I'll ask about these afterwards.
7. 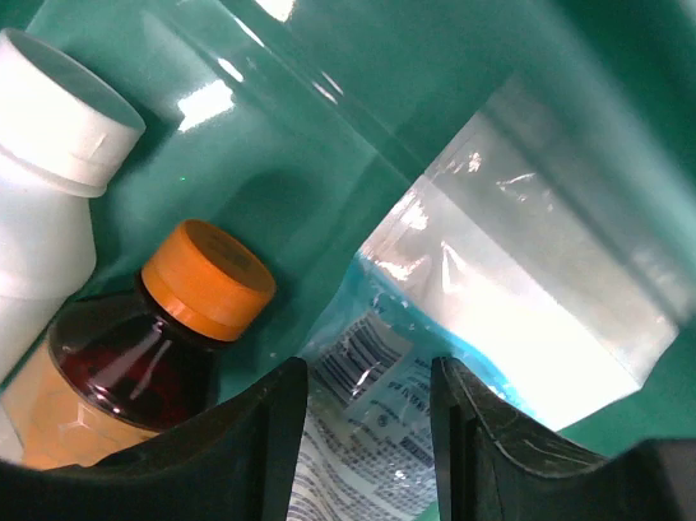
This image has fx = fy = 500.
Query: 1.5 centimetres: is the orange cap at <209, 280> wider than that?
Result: Yes.
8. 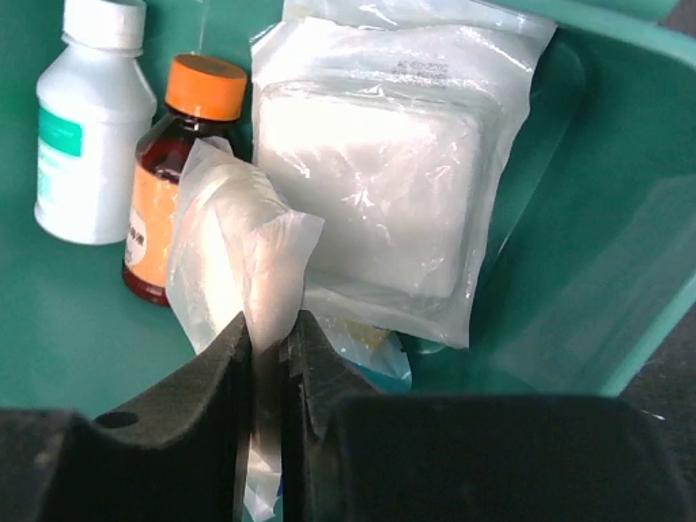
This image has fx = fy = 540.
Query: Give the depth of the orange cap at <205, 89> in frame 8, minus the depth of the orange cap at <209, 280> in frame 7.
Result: 7.6 centimetres.
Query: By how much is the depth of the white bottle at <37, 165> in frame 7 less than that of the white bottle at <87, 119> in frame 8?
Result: 10.4 centimetres.
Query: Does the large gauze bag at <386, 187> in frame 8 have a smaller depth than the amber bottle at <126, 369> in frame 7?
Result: No.
